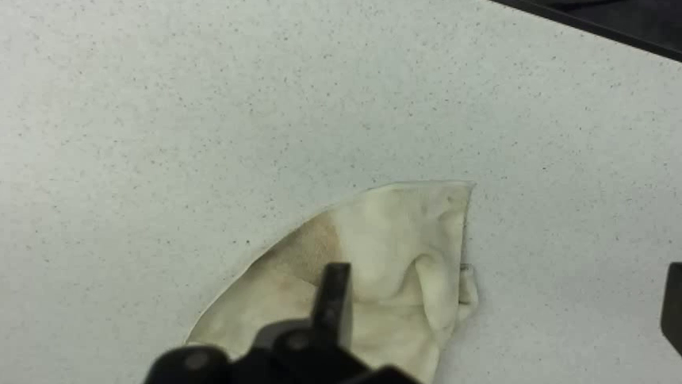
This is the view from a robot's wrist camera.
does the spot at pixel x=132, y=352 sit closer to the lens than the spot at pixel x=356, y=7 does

No.

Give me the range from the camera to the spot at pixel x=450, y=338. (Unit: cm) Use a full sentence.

The range from the camera to the spot at pixel x=450, y=338 is 49.9 cm.

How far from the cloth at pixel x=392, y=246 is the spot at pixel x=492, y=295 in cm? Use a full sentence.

Taking depth into account, the spot at pixel x=492, y=295 and the cloth at pixel x=392, y=246 are 11.2 cm apart.

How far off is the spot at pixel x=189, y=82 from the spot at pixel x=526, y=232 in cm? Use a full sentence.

The 3D distance between the spot at pixel x=526, y=232 and the spot at pixel x=189, y=82 comes to 30.7 cm.

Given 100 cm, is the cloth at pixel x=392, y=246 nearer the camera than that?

Yes.

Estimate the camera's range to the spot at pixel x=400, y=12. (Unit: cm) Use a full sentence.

The spot at pixel x=400, y=12 sits 43.1 cm from the camera.

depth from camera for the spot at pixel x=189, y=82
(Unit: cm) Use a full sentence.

The range from the camera to the spot at pixel x=189, y=82 is 46.4 cm.

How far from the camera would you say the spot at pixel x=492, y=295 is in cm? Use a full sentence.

The spot at pixel x=492, y=295 lies at roughly 52.8 cm from the camera.

